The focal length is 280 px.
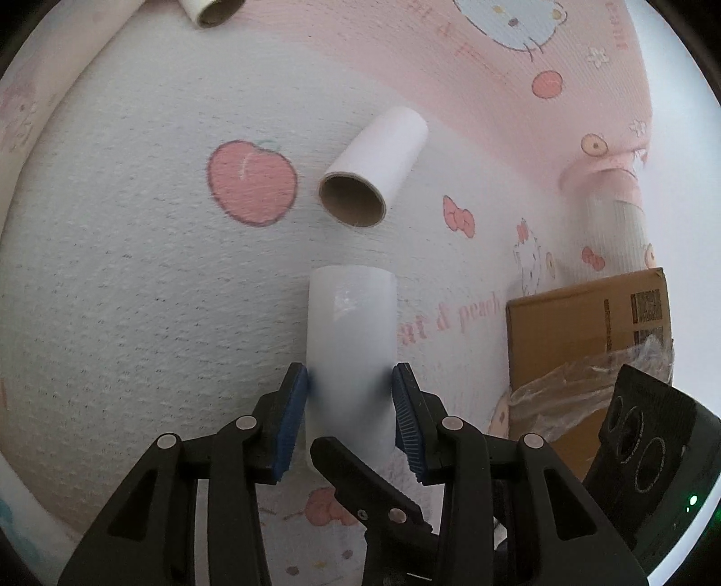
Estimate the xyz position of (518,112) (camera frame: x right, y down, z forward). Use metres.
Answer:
(0.273, -0.316, 0.329)

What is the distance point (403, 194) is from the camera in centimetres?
20.7

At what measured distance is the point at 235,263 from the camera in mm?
128

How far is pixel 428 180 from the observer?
232 millimetres

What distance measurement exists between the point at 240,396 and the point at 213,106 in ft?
0.555

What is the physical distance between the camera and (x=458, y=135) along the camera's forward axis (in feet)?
0.952

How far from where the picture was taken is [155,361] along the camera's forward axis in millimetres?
99

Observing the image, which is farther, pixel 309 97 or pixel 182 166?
pixel 309 97

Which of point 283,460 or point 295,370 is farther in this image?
point 295,370

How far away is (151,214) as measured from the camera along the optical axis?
10.3 cm

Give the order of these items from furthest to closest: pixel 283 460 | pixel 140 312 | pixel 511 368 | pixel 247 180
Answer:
pixel 511 368 > pixel 247 180 > pixel 140 312 > pixel 283 460

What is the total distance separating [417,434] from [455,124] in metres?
0.361

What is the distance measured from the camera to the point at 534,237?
1.287 feet

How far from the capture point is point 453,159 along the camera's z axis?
10.52 inches

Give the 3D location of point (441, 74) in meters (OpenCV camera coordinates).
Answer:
(0.113, -0.299, 0.265)

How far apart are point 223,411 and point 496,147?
1.593 feet

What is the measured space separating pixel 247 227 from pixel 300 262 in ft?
0.115

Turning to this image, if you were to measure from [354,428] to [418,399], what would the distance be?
0.037m

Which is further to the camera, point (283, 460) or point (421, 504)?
point (421, 504)

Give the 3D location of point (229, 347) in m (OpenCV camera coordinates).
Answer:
(-0.060, 0.023, 0.121)

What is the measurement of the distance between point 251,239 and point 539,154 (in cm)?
56.1

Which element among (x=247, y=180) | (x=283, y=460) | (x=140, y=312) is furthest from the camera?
(x=247, y=180)

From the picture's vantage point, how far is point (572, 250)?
45.7cm
